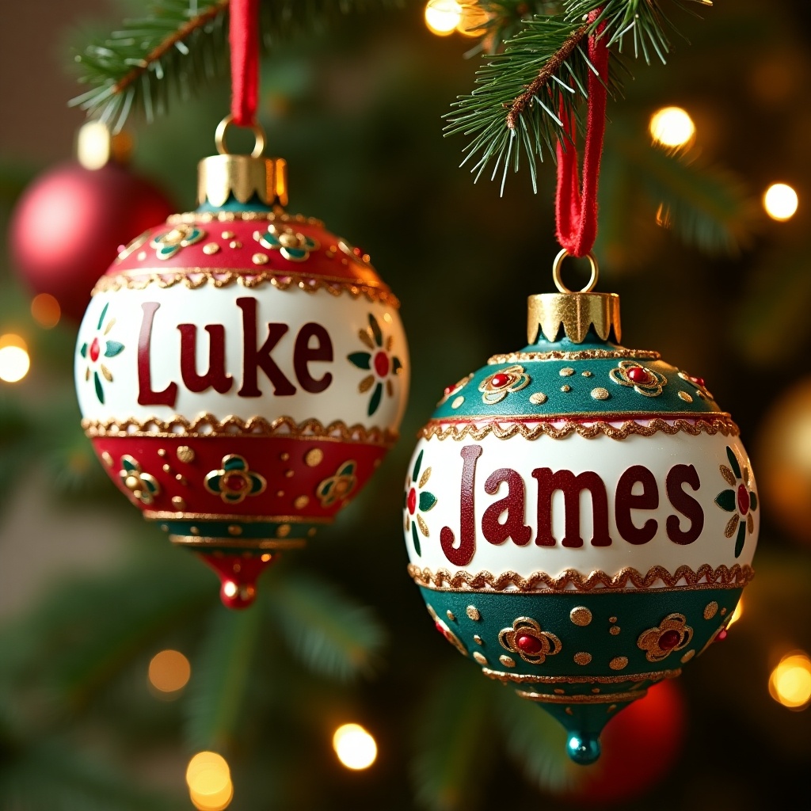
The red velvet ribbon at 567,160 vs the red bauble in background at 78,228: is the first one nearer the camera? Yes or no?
yes
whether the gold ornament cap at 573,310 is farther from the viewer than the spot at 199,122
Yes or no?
no
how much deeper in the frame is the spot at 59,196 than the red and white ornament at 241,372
approximately 178 millimeters
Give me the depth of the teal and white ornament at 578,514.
approximately 391 millimeters
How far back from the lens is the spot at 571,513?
approximately 391 millimeters
